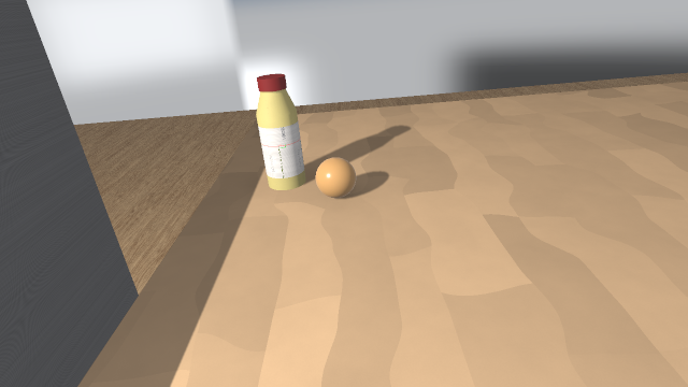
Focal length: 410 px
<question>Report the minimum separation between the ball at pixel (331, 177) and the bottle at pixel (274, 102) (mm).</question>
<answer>33</answer>
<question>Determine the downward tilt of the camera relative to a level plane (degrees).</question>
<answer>26</answer>
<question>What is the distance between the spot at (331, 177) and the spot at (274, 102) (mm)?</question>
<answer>101</answer>
